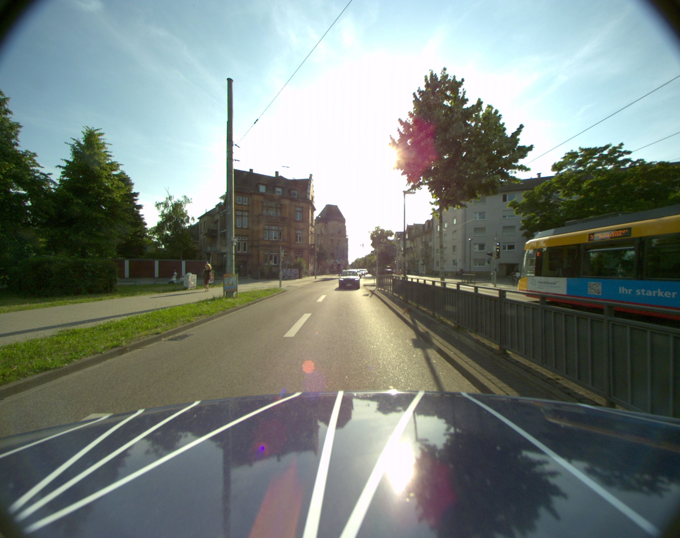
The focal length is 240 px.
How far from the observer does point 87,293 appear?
12.3 meters

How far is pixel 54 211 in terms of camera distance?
1527 cm

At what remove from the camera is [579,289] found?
862cm

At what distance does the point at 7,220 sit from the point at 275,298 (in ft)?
54.0

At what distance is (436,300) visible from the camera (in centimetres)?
608

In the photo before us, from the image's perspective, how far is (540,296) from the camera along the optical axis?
10464 mm

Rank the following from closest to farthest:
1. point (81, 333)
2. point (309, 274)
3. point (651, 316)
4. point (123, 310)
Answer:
1. point (81, 333)
2. point (651, 316)
3. point (123, 310)
4. point (309, 274)

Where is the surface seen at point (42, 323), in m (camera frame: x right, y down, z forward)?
(-8.48, 1.46, 6.77)

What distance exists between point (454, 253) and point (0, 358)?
53149 millimetres

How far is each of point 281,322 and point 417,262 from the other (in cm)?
6893

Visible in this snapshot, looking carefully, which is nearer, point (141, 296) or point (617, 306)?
point (617, 306)

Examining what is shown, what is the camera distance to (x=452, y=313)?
5.12m

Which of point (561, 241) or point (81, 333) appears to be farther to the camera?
point (561, 241)

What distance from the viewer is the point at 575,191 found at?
73.5ft

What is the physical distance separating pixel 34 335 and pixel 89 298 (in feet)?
25.6

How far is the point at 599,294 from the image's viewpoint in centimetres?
797

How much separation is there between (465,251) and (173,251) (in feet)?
179

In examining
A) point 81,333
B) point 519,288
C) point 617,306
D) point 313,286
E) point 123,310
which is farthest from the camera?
point 313,286

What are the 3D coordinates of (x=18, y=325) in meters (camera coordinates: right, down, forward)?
(-8.74, 1.47, 6.47)

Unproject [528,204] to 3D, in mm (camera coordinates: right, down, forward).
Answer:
(18016, -6458, 22944)

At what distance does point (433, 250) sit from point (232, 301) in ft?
188

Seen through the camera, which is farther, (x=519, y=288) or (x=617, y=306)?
(x=519, y=288)

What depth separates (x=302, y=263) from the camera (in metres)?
33.8
